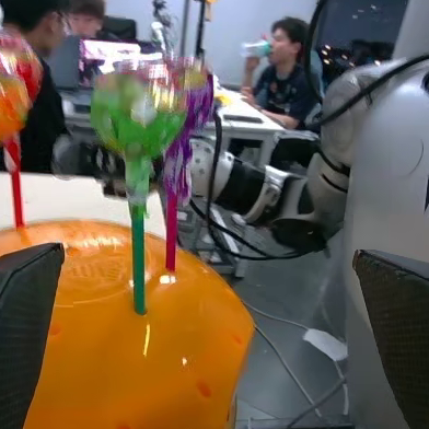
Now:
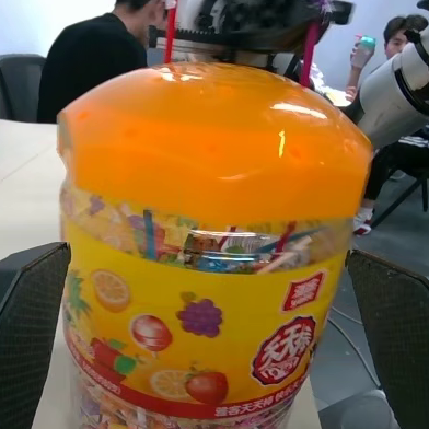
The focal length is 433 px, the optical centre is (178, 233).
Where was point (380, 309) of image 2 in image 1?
on the gripper
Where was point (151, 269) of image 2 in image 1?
out of view
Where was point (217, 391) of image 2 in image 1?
out of view
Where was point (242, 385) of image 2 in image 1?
out of view
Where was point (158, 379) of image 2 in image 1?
out of view
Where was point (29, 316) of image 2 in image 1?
on the gripper
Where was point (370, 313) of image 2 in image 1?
on the gripper
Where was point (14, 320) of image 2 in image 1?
on the gripper
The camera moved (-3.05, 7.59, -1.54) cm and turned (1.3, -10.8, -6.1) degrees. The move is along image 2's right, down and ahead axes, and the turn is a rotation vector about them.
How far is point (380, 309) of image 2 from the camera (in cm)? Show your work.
Same point in image 1: it moves with the camera, so can't triangulate
Depth ≈ 8.9 cm
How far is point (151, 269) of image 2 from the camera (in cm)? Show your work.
Same point in image 1: out of view, so can't triangulate
Depth ≈ 11.3 cm
